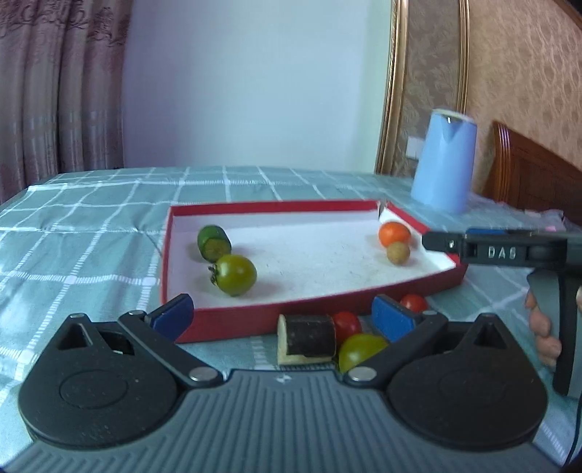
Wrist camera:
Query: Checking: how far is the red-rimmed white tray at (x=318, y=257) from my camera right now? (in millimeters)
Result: approximately 303 millimeters
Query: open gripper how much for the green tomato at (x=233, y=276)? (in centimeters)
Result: approximately 3.4 centimeters
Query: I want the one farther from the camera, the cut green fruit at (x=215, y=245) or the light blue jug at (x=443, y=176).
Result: the light blue jug
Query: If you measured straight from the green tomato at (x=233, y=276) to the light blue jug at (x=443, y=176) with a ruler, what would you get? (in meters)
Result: approximately 0.539 meters
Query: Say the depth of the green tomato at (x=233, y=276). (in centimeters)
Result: approximately 21.3 centimeters
